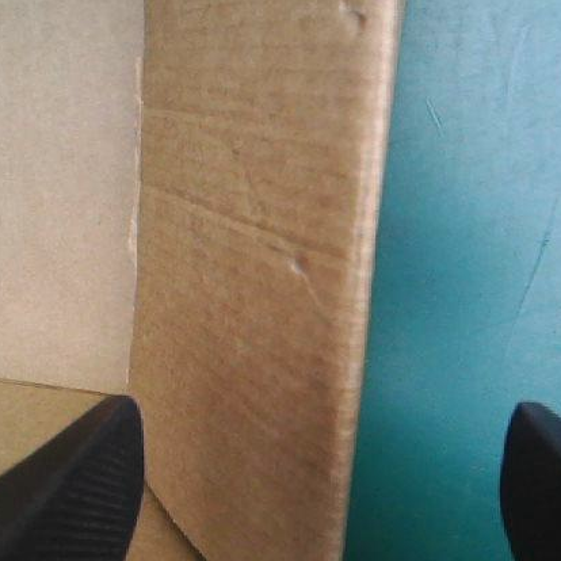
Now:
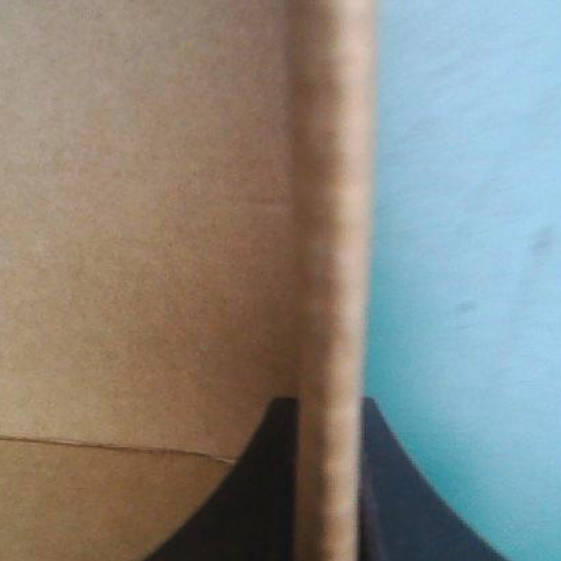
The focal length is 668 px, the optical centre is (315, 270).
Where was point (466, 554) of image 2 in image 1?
on the gripper
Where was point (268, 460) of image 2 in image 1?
on the gripper
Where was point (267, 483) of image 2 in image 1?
on the gripper
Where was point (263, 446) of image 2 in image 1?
on the gripper
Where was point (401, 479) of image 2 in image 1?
on the gripper
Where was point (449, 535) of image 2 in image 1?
on the gripper
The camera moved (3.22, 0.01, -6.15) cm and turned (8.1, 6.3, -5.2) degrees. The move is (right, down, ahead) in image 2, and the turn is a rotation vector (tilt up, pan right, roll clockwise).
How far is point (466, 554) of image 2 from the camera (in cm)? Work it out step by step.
In image 1: it moves with the camera, so can't triangulate
Depth by eye ≈ 7.3 cm
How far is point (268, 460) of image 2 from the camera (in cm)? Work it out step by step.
In image 1: it moves with the camera, so can't triangulate
Depth by eye ≈ 9.4 cm
